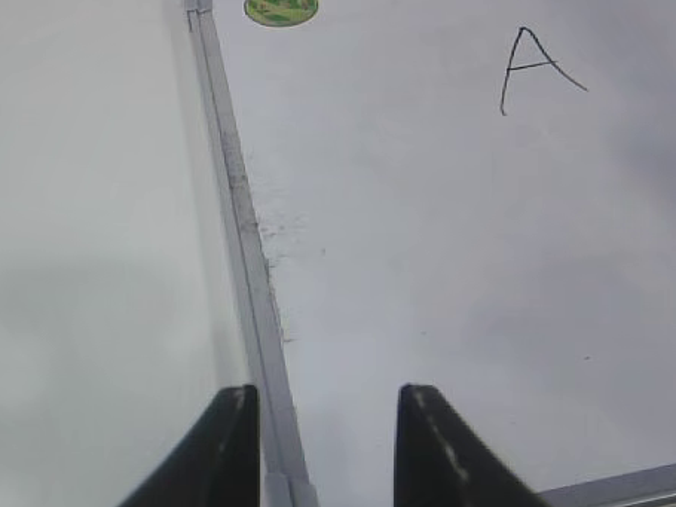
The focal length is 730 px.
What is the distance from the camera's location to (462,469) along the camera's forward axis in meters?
0.090

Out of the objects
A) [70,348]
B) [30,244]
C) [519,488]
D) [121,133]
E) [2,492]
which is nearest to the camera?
[519,488]

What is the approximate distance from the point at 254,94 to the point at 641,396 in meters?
0.285

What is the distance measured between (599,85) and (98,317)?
0.342 m

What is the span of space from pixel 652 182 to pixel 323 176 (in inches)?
7.41

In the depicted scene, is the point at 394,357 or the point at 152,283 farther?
the point at 152,283

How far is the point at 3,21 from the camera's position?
51.7 centimetres

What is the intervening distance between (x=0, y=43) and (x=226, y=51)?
0.518 ft

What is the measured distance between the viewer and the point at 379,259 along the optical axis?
0.387 m

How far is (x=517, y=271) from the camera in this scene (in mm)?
384

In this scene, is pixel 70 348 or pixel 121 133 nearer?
pixel 70 348

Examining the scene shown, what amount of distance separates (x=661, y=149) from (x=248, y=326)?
0.884ft

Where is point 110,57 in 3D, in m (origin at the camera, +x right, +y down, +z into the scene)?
(-0.155, -0.134, 0.495)

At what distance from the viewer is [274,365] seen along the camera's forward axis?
345 mm

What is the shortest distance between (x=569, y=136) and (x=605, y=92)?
5.1cm

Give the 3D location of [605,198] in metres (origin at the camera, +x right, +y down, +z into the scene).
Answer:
(0.150, -0.031, 0.418)

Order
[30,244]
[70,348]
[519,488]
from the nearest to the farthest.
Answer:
[519,488]
[70,348]
[30,244]

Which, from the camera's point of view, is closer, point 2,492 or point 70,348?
point 2,492

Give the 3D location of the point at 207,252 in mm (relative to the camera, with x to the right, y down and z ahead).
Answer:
(-71, -1, 393)

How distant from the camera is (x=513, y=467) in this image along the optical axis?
316mm

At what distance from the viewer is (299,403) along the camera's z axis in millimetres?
333

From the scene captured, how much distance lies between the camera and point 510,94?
47.4 cm

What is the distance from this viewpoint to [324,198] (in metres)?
0.413
